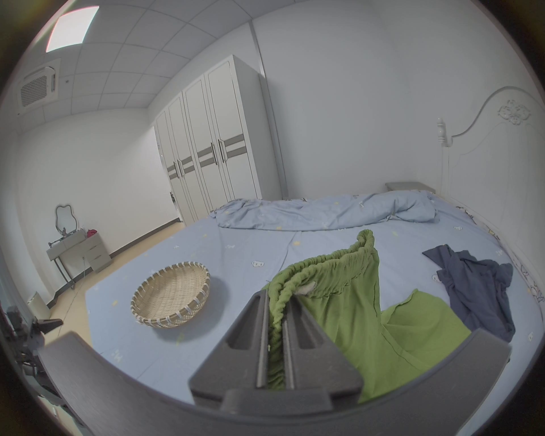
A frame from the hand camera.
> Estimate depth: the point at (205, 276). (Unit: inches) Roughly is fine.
18
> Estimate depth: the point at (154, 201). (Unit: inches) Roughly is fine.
118
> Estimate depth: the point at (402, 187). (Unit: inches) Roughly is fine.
41
